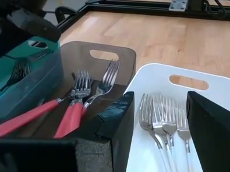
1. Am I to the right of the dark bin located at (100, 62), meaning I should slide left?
yep
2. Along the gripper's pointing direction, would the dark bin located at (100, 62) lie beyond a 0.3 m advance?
nope
